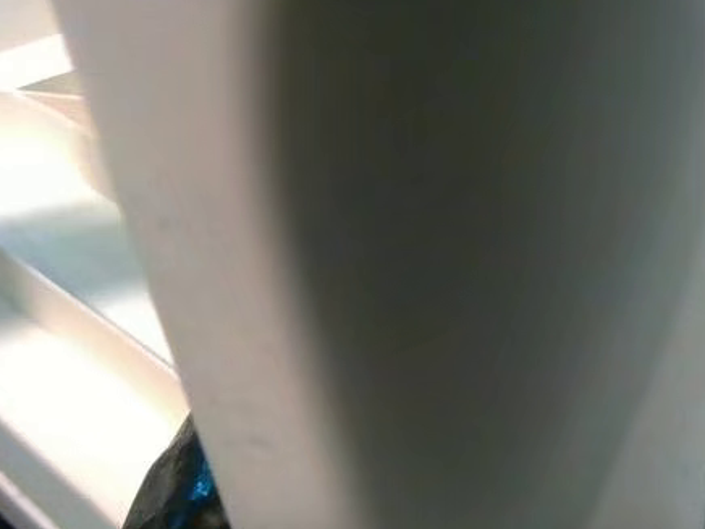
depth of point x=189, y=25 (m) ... 0.05
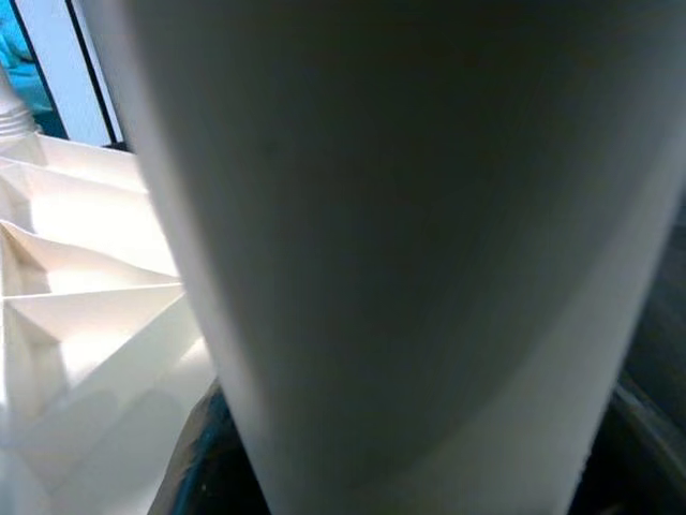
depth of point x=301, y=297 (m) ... 0.05
